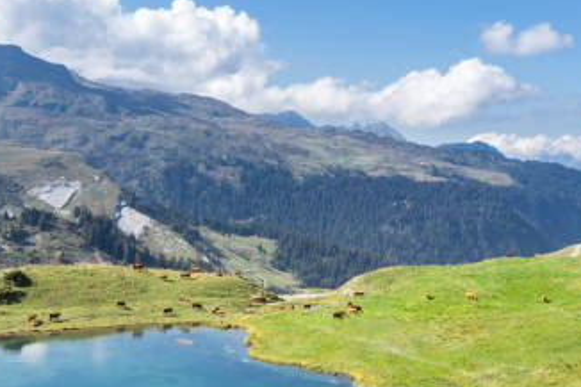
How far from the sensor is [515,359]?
66610mm

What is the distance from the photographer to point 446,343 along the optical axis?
3013 inches

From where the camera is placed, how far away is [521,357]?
2623 inches

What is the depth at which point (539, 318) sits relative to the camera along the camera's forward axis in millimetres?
76183

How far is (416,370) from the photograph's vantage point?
2799 inches

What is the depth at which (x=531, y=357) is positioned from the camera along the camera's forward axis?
217ft

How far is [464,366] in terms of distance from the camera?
68.6 meters

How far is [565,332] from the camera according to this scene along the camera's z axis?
69793 mm

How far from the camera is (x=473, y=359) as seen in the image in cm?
6988
